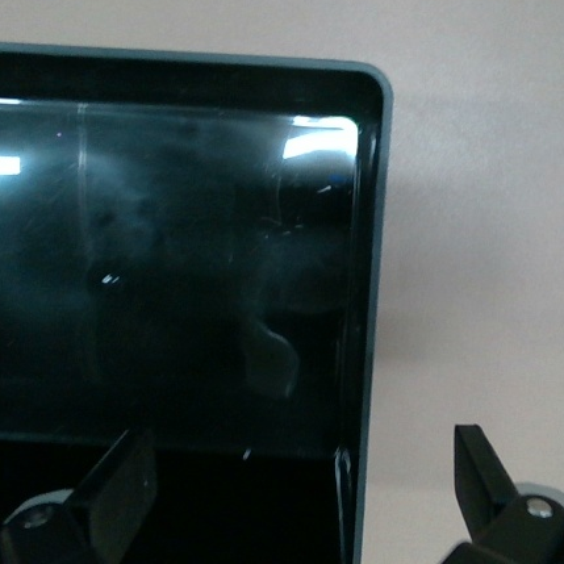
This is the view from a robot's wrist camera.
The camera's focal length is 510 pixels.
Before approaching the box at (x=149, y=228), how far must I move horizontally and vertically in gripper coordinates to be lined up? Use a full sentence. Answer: Move the gripper 0.106 metres to the left and 0.056 metres up.
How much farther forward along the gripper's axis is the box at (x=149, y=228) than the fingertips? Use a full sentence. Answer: Along the gripper's pointing direction, the box at (x=149, y=228) lies ahead of the fingertips by 0.162 metres.
